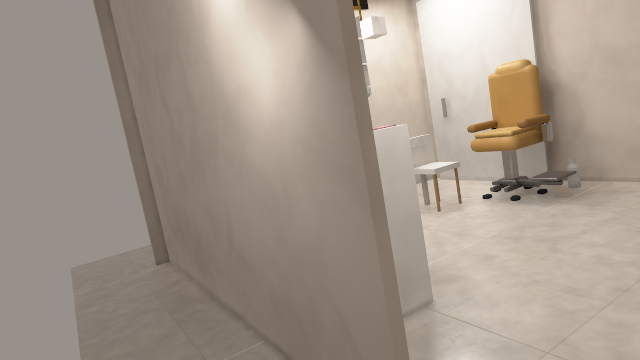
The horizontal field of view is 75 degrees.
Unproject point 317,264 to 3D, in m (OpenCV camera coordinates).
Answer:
(-0.010, 0.345, 1.693)

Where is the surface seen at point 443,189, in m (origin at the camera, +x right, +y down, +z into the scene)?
(1.716, 0.132, 5.764)

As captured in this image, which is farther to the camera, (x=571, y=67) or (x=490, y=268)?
(x=571, y=67)

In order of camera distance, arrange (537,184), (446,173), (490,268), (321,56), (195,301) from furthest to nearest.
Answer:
(446,173) → (537,184) → (195,301) → (490,268) → (321,56)

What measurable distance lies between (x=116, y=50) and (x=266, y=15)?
130.64 inches

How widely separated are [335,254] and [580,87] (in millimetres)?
4423

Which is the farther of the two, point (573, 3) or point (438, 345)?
point (573, 3)

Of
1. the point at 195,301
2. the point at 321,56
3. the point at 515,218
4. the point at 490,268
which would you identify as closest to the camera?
the point at 321,56

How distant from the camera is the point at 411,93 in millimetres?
6437

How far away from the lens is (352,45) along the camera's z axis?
4.140ft

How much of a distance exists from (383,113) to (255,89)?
178.54 inches

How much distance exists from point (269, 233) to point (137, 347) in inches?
53.68

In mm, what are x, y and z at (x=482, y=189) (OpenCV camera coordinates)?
(2091, 122, 5339)

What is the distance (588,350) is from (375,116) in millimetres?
4564

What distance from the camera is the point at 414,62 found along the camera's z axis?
6458 mm

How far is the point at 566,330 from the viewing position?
2016 mm

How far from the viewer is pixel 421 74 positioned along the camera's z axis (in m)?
6.53

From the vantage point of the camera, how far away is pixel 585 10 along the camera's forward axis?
14.599 feet

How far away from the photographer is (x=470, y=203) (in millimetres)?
4745

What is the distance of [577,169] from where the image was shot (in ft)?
15.00

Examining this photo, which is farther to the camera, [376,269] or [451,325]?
[451,325]

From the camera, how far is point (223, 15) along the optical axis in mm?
1929

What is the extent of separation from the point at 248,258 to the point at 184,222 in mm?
1392
